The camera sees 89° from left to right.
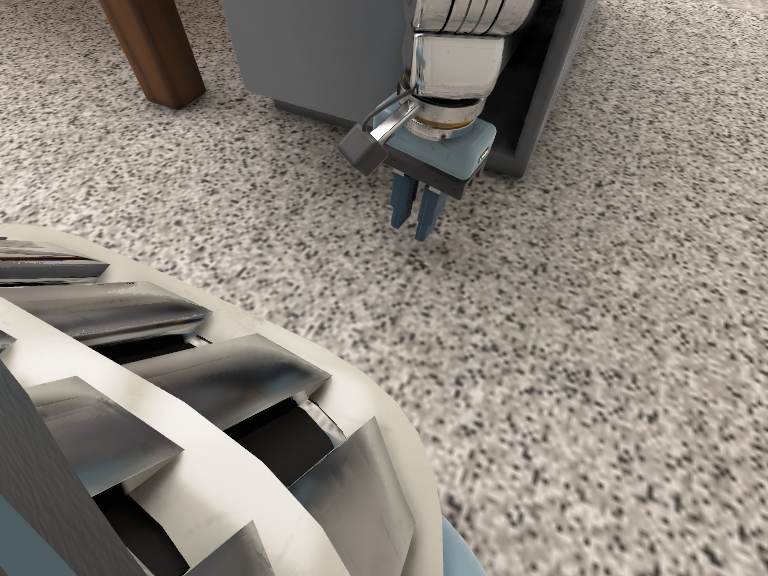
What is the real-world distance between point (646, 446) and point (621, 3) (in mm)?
1034

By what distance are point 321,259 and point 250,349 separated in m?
0.275

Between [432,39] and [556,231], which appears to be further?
[556,231]

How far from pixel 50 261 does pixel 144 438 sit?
147 millimetres

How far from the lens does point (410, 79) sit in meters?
0.272

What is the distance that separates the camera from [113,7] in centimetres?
51.6

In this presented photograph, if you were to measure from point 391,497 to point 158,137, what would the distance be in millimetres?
626

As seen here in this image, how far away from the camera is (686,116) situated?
2.040 feet

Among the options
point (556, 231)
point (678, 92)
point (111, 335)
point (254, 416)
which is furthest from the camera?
point (678, 92)

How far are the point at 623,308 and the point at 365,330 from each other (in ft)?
0.877

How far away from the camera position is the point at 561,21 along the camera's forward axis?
0.379 meters

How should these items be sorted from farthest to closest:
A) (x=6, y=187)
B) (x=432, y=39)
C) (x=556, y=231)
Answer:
(x=6, y=187) > (x=556, y=231) > (x=432, y=39)

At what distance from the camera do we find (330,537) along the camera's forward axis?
104 millimetres

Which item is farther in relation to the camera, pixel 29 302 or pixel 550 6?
pixel 550 6

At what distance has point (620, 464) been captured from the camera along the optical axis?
31.5 centimetres

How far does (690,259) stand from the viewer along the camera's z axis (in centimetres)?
44.5

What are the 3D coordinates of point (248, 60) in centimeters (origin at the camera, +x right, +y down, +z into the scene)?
(-14.7, -24.7, 42.5)

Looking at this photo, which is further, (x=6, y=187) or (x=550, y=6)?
(x=550, y=6)

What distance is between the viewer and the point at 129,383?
11.1 centimetres

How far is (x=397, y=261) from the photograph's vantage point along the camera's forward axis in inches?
17.31

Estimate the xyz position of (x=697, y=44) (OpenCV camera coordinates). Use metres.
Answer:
(0.623, -0.484, 0.778)

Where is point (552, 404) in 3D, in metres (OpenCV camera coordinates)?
(0.148, 0.102, 0.344)

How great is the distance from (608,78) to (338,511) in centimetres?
83.4
